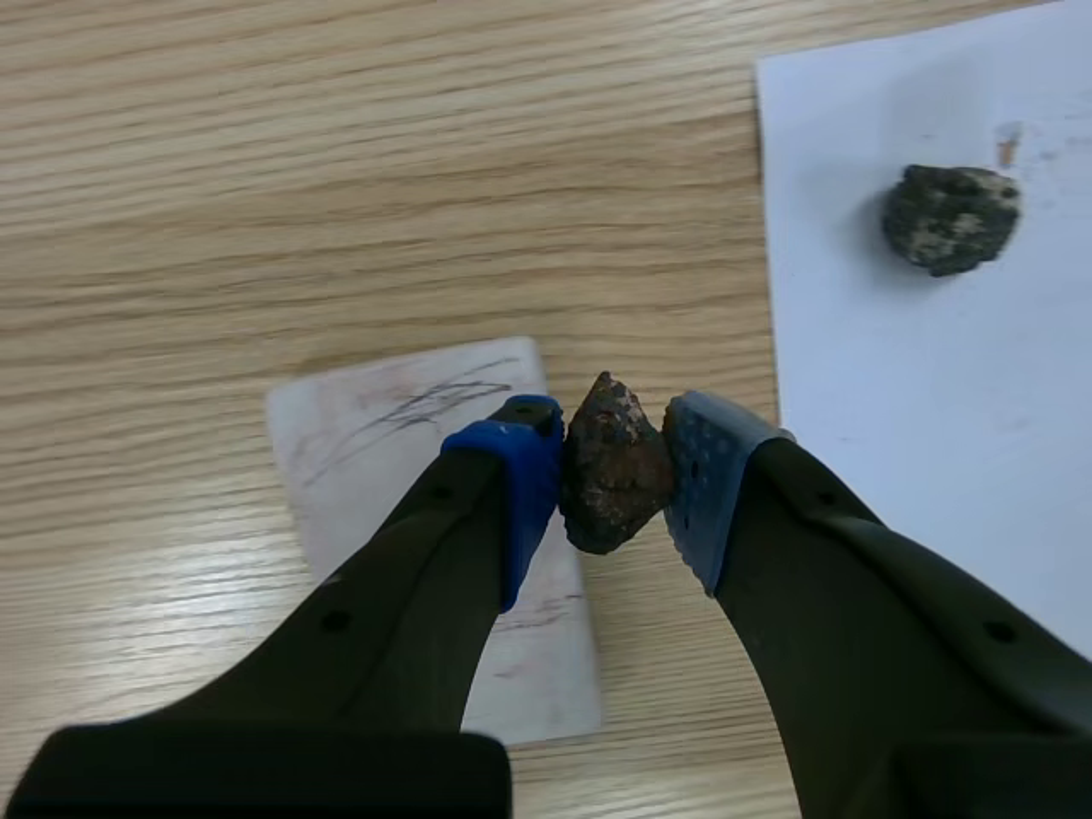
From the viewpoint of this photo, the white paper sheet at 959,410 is 154 mm away.
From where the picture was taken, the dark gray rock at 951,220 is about 124 mm away.
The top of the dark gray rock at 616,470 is 25 mm above the table.
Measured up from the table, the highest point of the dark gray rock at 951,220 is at 21 mm.
